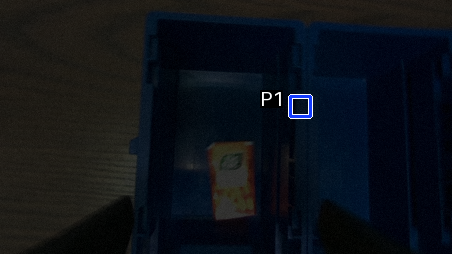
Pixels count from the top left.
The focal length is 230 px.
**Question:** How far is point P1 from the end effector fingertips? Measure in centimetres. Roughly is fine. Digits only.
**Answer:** 8

